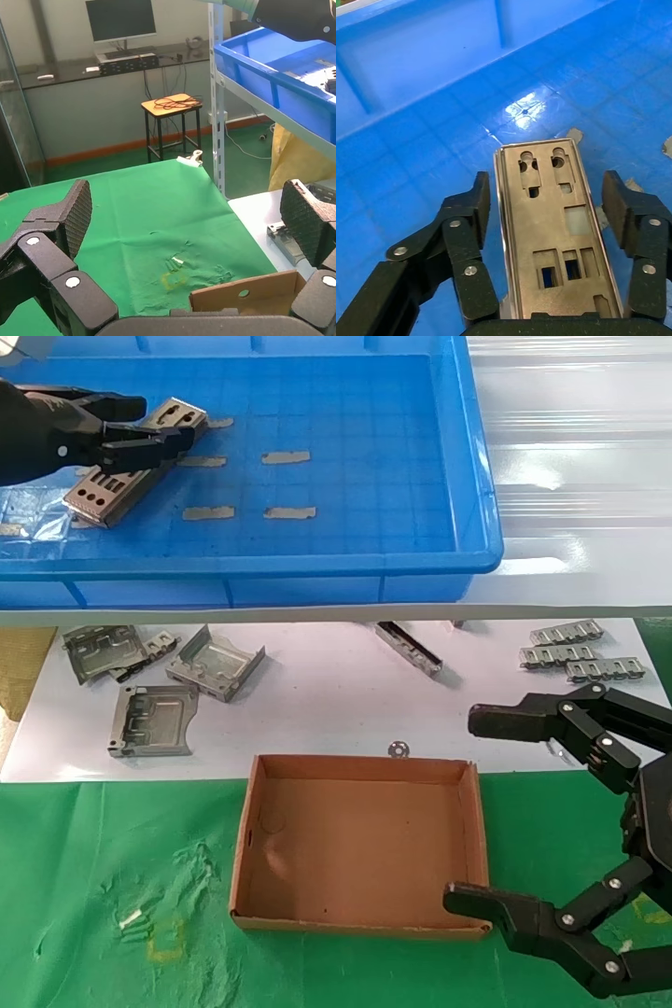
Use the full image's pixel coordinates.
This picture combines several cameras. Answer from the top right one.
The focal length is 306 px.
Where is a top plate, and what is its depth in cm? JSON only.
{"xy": [542, 223], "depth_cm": 15.9}
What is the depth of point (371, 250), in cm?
18.8
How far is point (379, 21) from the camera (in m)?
0.206
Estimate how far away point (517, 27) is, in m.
0.285
